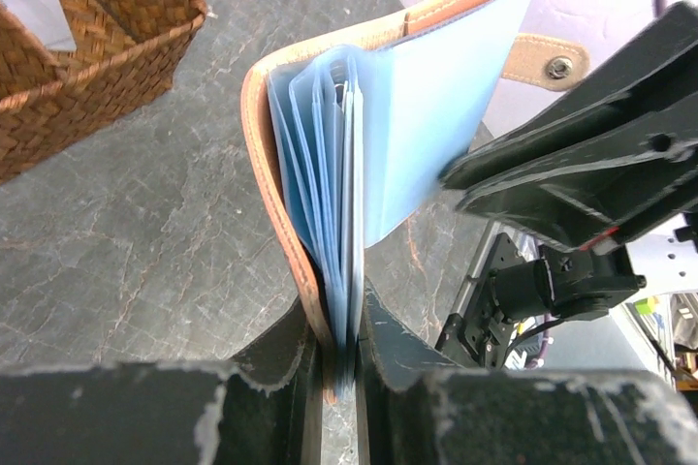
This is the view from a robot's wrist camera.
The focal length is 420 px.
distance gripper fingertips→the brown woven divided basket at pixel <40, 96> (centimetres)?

Roughly 15.9 cm

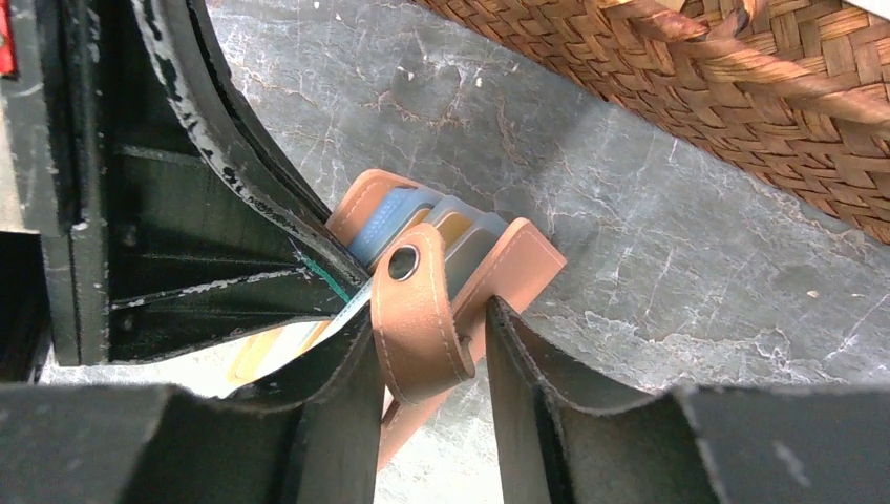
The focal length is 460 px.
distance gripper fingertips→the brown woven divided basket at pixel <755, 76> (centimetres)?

Roughly 10.2 cm

